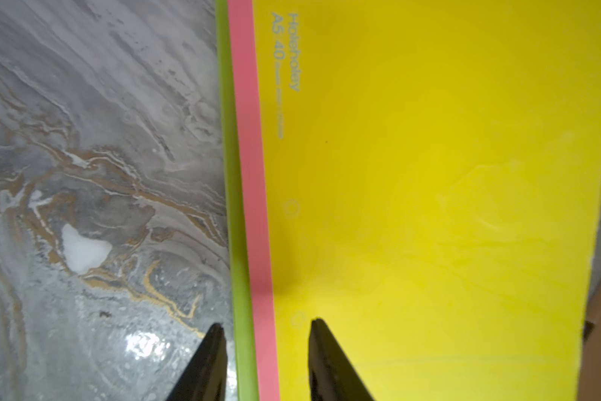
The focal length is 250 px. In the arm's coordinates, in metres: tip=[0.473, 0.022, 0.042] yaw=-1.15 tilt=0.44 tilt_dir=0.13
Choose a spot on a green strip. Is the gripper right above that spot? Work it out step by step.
Green strip: pixel (245, 356)
Where the gripper would land: (263, 309)
Error right in the image ≈ -0.007 m
Error up in the image ≈ -0.022 m
Image right, in the arm's axes = (cos(yaw), sin(yaw)) = (cos(-1.15), sin(-1.15)) = (0.408, -0.913)
Image up, in the arm's axes = (-sin(yaw), cos(yaw)) = (0.913, 0.408)
Move = error right × image right + error up × image up = -0.007 × (0.408, -0.913) + (-0.022) × (0.913, 0.408) = (-0.023, -0.003) m
Goal = tip + move = (0.473, 0.022) + (-0.023, -0.003) = (0.450, 0.019) m
Length of the move = √((-0.023)² + (-0.003)²) = 0.023 m
Lined up (within 0.02 m)? 0.023 ≥ 0.02, so no
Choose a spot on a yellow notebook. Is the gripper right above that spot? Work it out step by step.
Yellow notebook: pixel (423, 105)
Where the gripper would land: (263, 309)
Error right in the image ≈ 0.069 m
Error up in the image ≈ 0.084 m
Image right, in the arm's axes = (cos(yaw), sin(yaw)) = (cos(-1.15), sin(-1.15)) = (0.408, -0.913)
Image up, in the arm's axes = (-sin(yaw), cos(yaw)) = (0.913, 0.408)
Move = error right × image right + error up × image up = 0.069 × (0.408, -0.913) + 0.084 × (0.913, 0.408) = (0.105, -0.029) m
Goal = tip + move = (0.473, 0.022) + (0.105, -0.029) = (0.578, -0.007) m
Length of the move = √(0.105² + (-0.029)²) = 0.109 m
Lined up (within 0.02 m)? 0.109 ≥ 0.02, so no
